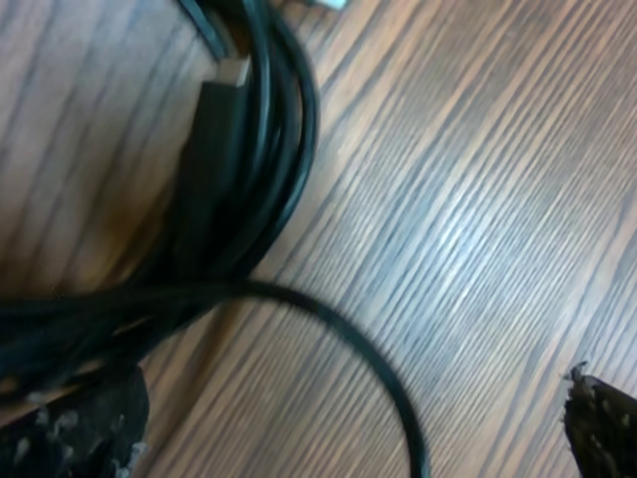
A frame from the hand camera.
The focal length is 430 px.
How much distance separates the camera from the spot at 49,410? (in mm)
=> It's 74mm away.
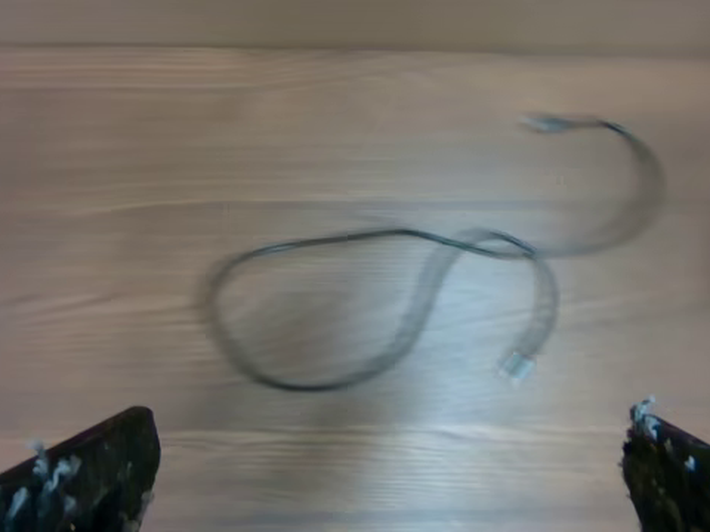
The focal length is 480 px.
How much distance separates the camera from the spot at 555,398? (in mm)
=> It's 430mm away.
